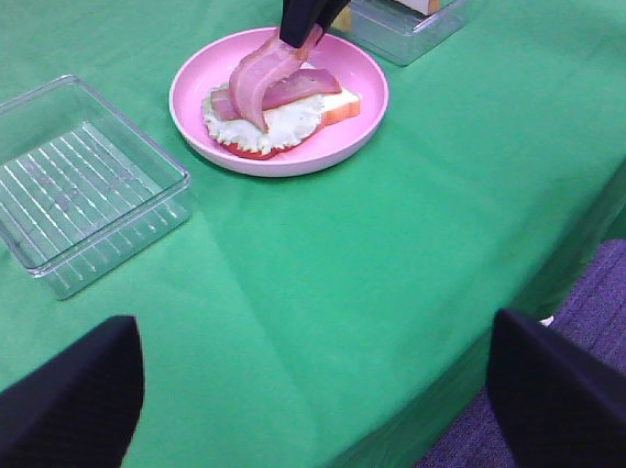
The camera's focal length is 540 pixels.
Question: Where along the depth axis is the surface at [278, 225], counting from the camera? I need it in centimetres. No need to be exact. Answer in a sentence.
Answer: The image puts the surface at [278, 225] at a depth of 46 cm.

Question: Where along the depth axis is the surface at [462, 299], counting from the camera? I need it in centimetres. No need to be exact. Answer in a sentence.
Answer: The image puts the surface at [462, 299] at a depth of 42 cm.

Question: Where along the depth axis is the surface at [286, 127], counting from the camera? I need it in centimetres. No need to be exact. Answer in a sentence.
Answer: The image puts the surface at [286, 127] at a depth of 49 cm.

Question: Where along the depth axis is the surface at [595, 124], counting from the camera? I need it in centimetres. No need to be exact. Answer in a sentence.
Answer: The image puts the surface at [595, 124] at a depth of 53 cm.

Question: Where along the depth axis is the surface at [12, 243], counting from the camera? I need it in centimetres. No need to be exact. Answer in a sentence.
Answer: The image puts the surface at [12, 243] at a depth of 40 cm.

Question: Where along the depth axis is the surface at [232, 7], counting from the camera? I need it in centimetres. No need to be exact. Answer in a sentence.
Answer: The image puts the surface at [232, 7] at a depth of 67 cm.

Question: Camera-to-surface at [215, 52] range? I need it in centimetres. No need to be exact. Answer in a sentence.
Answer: Seen from the camera, the surface at [215, 52] lies at a depth of 56 cm.

